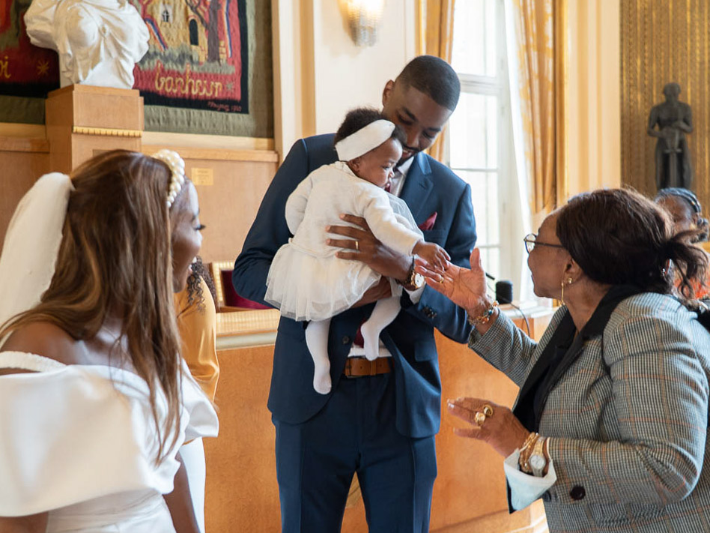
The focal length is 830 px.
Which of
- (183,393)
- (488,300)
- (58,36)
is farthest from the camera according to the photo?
(58,36)

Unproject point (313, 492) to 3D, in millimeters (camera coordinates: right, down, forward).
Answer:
(-108, 583, 2134)

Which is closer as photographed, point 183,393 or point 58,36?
point 183,393

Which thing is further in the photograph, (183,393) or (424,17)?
(424,17)

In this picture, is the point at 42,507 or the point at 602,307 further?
the point at 602,307

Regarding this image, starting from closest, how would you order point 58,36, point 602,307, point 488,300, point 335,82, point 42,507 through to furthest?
point 42,507, point 602,307, point 488,300, point 58,36, point 335,82

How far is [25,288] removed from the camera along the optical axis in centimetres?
135

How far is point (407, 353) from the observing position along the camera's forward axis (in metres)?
2.22

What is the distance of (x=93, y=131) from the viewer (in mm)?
5451

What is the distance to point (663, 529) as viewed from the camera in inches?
68.9

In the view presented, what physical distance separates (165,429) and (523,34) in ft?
25.9

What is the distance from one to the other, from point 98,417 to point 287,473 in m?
0.91

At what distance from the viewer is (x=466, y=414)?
1.88 meters

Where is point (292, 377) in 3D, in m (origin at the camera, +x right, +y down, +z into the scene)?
(-0.16, 0.29, 2.16)

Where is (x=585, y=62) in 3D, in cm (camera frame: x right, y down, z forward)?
(257, -227, 935)

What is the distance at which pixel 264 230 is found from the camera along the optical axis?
234 cm

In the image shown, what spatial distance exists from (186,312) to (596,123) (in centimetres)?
808

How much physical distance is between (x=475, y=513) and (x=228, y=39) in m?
4.39

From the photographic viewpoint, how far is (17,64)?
562 cm

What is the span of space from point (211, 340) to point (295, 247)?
35 cm

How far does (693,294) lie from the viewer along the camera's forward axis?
193cm

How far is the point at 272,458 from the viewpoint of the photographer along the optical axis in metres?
2.99

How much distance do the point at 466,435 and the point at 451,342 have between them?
1.80 metres
